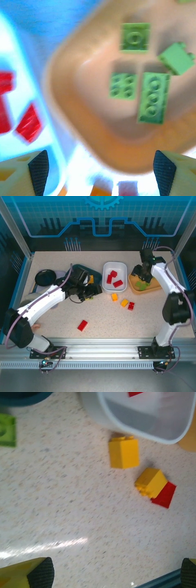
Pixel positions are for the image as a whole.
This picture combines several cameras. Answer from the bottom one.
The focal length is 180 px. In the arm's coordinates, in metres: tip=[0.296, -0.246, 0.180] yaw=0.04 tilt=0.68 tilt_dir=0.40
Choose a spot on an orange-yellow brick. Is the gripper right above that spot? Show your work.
Orange-yellow brick: pixel (151, 481)
Spot straight below the gripper: (36, 501)
Offset right in the image ≈ 0.169 m
Offset up in the image ≈ 0.013 m
Image right, in the arm's axes = (cos(yaw), sin(yaw)) = (cos(0.04), sin(0.04)) = (0.999, 0.040)
Image up, in the arm's axes = (-sin(yaw), cos(yaw)) = (-0.040, 0.999)
Move = offset right × image right + offset up × image up = 0.169 × (0.999, 0.040) + 0.013 × (-0.040, 0.999) = (0.168, 0.020) m
Goal = tip + move = (0.296, -0.246) + (0.168, 0.020) = (0.464, -0.226) m
Length of the move = √(0.168² + 0.020²) = 0.169 m
Lined up (within 0.02 m)? 0.169 ≥ 0.02, so no
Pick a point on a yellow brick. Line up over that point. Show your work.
Yellow brick: pixel (123, 452)
Spot straight below the gripper: (36, 501)
Offset right in the image ≈ 0.111 m
Offset up in the image ≈ 0.059 m
Image right, in the arm's axes = (cos(yaw), sin(yaw)) = (cos(0.04), sin(0.04)) = (0.999, 0.040)
Image up, in the arm's axes = (-sin(yaw), cos(yaw)) = (-0.040, 0.999)
Move = offset right × image right + offset up × image up = 0.111 × (0.999, 0.040) + 0.059 × (-0.040, 0.999) = (0.109, 0.063) m
Goal = tip + move = (0.296, -0.246) + (0.109, 0.063) = (0.405, -0.183) m
Length of the move = √(0.109² + 0.063²) = 0.126 m
Lined up already (within 0.02 m)? 0.126 ≥ 0.02, so no
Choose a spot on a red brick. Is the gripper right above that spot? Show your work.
Red brick: pixel (165, 495)
Spot straight below the gripper: (36, 501)
Offset right in the image ≈ 0.217 m
Offset up in the image ≈ -0.018 m (measured in the arm's xy plane; from this camera angle, the point appears above the landing spot)
Image right, in the arm's axes = (cos(yaw), sin(yaw)) = (cos(0.04), sin(0.04)) = (0.999, 0.040)
Image up, in the arm's axes = (-sin(yaw), cos(yaw)) = (-0.040, 0.999)
Move = offset right × image right + offset up × image up = 0.217 × (0.999, 0.040) + (-0.018) × (-0.040, 0.999) = (0.218, -0.009) m
Goal = tip + move = (0.296, -0.246) + (0.218, -0.009) = (0.514, -0.255) m
Length of the move = √(0.218² + (-0.009)²) = 0.218 m
Lined up (within 0.02 m)? 0.218 ≥ 0.02, so no
